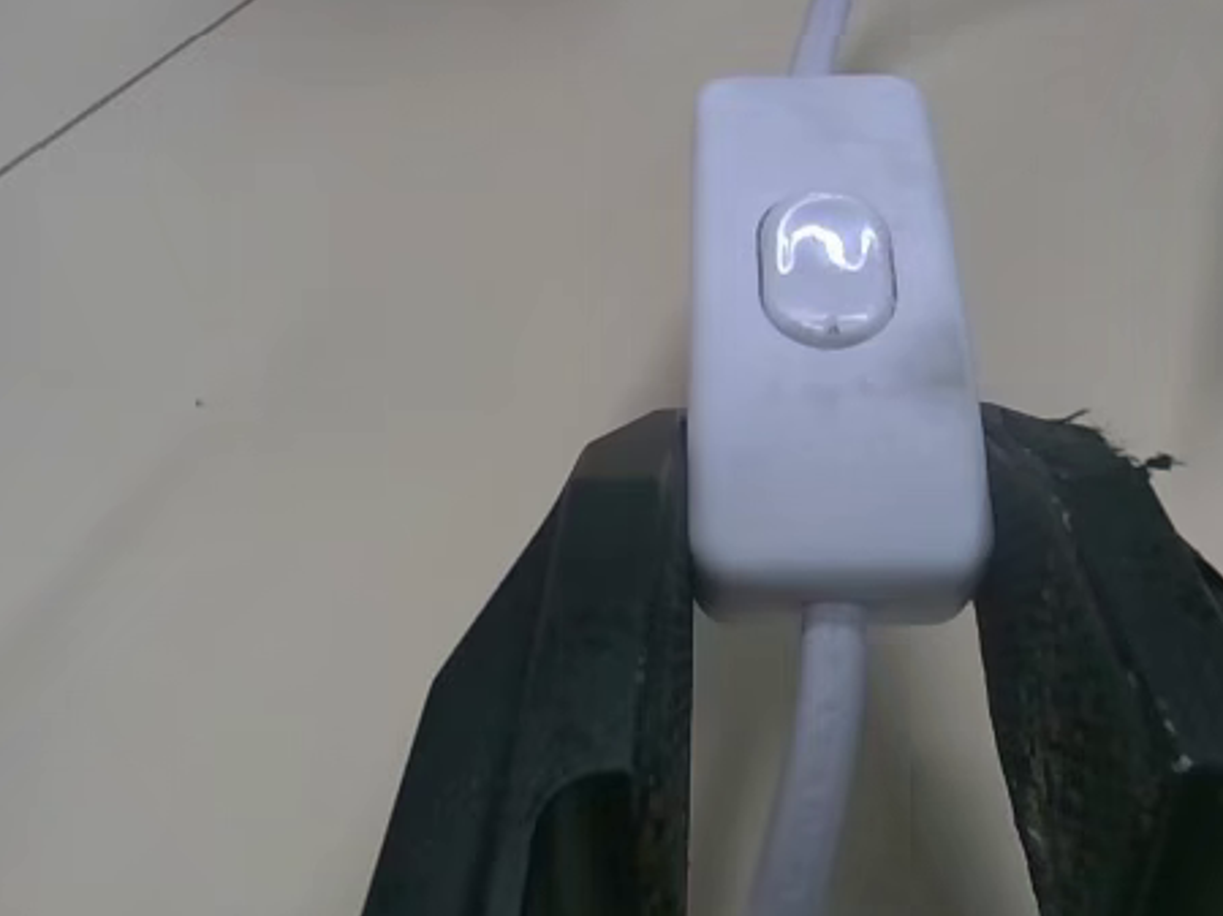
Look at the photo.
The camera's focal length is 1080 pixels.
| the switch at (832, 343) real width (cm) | 2 |
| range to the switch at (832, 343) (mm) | 86 |
